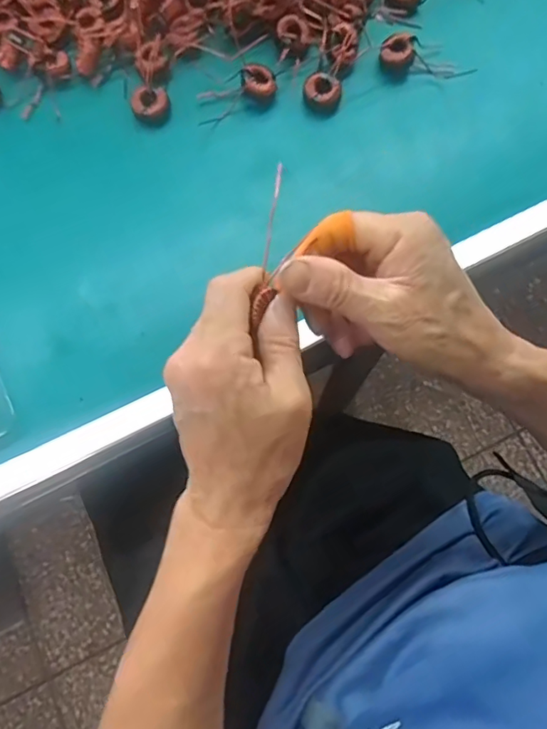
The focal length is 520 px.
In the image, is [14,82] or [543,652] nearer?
[543,652]

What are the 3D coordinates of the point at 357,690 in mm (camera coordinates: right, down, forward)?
(52, 203, 321)

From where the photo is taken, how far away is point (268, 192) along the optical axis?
0.365 meters

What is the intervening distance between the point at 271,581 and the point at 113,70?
1.306 ft

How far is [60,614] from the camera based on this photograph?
949 millimetres

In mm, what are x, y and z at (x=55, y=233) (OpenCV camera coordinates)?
(-149, -89, 354)

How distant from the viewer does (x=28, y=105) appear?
0.379 meters

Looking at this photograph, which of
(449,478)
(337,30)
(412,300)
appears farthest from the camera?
(449,478)

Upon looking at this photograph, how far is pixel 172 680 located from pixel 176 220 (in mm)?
278

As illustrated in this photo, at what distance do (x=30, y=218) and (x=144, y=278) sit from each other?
0.300ft

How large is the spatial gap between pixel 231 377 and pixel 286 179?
0.192 meters

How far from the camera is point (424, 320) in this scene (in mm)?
253

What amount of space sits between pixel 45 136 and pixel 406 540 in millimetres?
401

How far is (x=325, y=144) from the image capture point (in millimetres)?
373

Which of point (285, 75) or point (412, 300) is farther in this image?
point (285, 75)

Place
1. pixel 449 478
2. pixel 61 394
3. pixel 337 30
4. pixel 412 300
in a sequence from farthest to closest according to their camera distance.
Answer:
pixel 449 478
pixel 337 30
pixel 61 394
pixel 412 300

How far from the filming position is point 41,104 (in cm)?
38.0

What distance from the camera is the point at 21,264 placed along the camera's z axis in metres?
0.345

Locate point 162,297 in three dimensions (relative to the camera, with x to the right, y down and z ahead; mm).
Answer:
(-74, -45, 344)

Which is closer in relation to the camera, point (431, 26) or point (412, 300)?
point (412, 300)

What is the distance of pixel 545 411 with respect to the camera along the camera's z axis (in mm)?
298

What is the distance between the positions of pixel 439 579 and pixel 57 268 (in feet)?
1.109

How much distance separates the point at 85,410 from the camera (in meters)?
0.330
